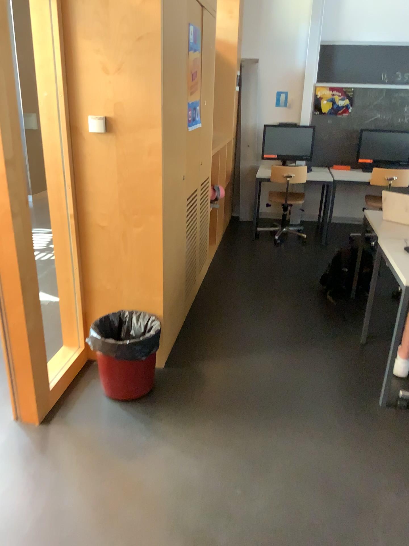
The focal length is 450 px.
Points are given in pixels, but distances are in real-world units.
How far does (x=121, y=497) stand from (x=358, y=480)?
1.02 meters

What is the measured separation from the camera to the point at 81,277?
8.32 ft

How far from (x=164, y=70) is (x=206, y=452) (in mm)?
1890

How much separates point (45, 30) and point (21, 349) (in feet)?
4.82

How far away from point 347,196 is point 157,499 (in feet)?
13.0

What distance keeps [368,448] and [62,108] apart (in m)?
2.21

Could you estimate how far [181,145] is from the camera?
2.62 m

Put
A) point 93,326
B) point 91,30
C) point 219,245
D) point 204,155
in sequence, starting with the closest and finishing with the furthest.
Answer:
1. point 91,30
2. point 93,326
3. point 204,155
4. point 219,245

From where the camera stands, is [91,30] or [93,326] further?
[93,326]

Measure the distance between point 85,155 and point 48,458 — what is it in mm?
1448

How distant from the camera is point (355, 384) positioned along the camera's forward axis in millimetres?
2654

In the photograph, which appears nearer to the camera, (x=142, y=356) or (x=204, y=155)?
(x=142, y=356)

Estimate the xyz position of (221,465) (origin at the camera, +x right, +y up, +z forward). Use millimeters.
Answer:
(80, -888, 2037)

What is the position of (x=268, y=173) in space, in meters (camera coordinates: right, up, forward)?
(0.70, 1.01, 4.87)

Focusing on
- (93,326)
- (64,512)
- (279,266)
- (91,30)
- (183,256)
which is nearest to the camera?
(64,512)

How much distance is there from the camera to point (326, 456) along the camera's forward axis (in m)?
2.10

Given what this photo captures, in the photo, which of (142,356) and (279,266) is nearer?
(142,356)

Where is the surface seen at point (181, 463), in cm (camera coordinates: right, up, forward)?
(-10, -88, 204)

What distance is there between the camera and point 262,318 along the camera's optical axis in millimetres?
3418

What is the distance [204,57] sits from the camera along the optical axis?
10.7ft

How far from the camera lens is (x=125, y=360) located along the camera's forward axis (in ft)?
7.36

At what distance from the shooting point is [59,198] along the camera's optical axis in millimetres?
2377

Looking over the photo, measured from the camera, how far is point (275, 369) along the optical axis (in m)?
2.77
